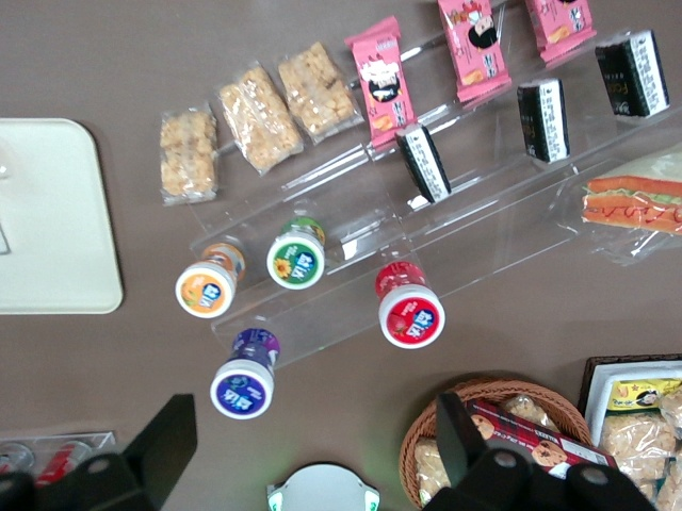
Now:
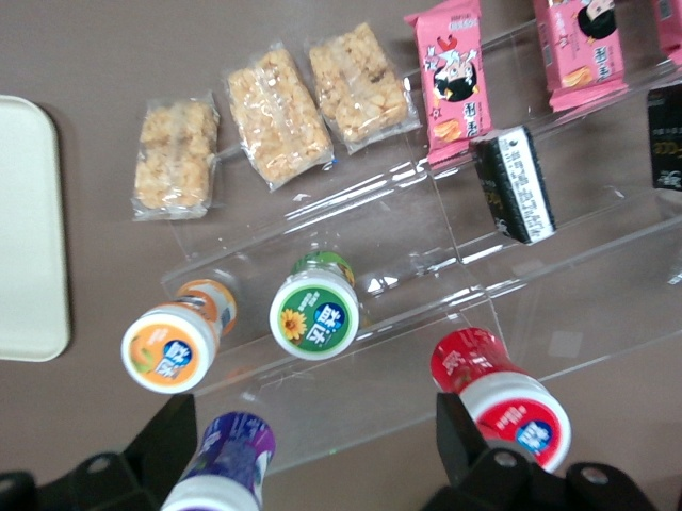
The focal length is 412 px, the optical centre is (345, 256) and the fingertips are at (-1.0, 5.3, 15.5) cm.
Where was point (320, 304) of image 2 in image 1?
[298, 253]
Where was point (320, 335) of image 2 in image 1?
[300, 273]
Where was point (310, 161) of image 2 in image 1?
[286, 152]
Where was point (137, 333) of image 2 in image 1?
[185, 281]
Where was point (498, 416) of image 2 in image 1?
[402, 309]
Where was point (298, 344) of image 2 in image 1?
[287, 280]
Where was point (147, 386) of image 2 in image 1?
[194, 315]
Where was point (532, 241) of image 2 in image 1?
[435, 201]
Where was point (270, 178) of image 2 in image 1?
[259, 166]
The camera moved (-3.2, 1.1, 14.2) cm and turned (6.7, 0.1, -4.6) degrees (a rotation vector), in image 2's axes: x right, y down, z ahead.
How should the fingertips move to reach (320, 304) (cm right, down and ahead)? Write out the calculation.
In image 1: (298, 253)
Lens distortion: small
Without the rotation = (298, 253) rotated by (-6.7, -0.1, 4.6) degrees = (295, 297)
Shift in x = 295 - 320 = -25 px
Pixels from centre = 295 - 345 = -50 px
Depth = (focal length * move right - pixels from centre * move ahead) / shift = (412 * (-3.2) - (-50) * 14.2) / (-25) = (-1318.4 - (-710)) / (-25) = -608.4 / (-25) = 24.3 cm
Right of the camera = (x - centre x) * depth / focal length = (320 - 345) * 24.3 / 412 = -1.5 cm
Down from the camera = (y - centre y) * depth / focal length = (304 - 256) * 24.3 / 412 = 2.8 cm
Offset = (right, down, depth) - fingertips = (-1.5, 2.8, 24.3) - (-1.0, 5.3, 15.5) = (-0.5, -2.5, 8.8) cm
Between the fingers? no
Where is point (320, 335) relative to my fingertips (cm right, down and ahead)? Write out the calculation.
In image 1: (300, 273)
Lens distortion: small
Without the rotation = (300, 273) rotated by (-6.7, -0.1, 4.6) degrees = (296, 318)
Shift in x = 296 - 320 = -24 px
Pixels from centre = 296 - 345 = -49 px
Depth = (focal length * move right - pixels from centre * move ahead) / shift = (412 * (-3.2) - (-49) * 14.2) / (-24) = (-1318.4 - (-695.8)) / (-24) = -622.6 / (-24) = 25.9 cm
Right of the camera = (x - centre x) * depth / focal length = (320 - 345) * 25.9 / 412 = -1.6 cm
Down from the camera = (y - centre y) * depth / focal length = (335 - 256) * 25.9 / 412 = 5.0 cm
Offset = (right, down, depth) - fingertips = (-1.6, 5.0, 25.9) - (-1.0, 5.3, 15.5) = (-0.6, -0.3, 10.4) cm
Between the fingers? no
